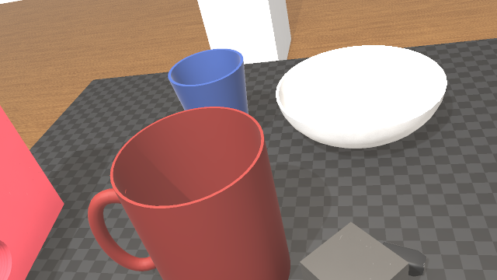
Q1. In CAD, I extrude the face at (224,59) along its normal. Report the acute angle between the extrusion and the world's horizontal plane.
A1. About 7 degrees.

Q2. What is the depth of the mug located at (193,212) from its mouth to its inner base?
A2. About 118 millimetres.

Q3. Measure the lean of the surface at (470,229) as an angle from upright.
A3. About 90 degrees.

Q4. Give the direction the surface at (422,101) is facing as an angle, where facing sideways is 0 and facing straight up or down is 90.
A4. About 46 degrees.

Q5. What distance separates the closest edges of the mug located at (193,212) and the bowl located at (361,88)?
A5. About 85 millimetres.

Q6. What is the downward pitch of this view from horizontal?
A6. About 36 degrees.

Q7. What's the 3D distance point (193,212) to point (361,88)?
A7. About 323 millimetres.

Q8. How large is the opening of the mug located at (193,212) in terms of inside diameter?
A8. About 96 millimetres.

